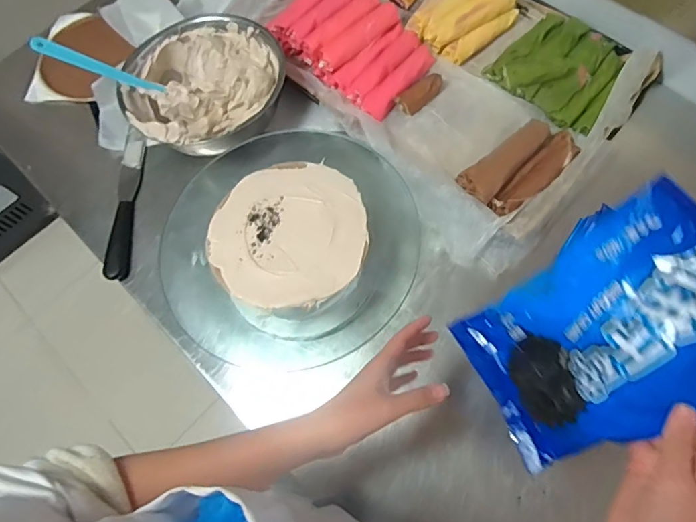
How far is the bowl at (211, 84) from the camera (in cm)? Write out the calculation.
Edge pixels: (118, 85), (284, 84)
Real size across the line of sight: about 25.9 cm
Size in the image = sqrt((284 - 118)^2 + (85 - 84)^2) = 166 px
Focal length: about 510 px
Distance from the camera = focal length * real size / size in the image = 510 * 25.9 / 166 = 79.6 cm
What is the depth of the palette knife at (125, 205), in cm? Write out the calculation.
Edge pixels: (135, 130), (115, 280)
Real size across the line of sight: about 22.9 cm
Size in the image = sqrt((135 - 115)^2 + (280 - 130)^2) = 151 px
Distance from the camera = focal length * real size / size in the image = 510 * 22.9 / 151 = 77.3 cm
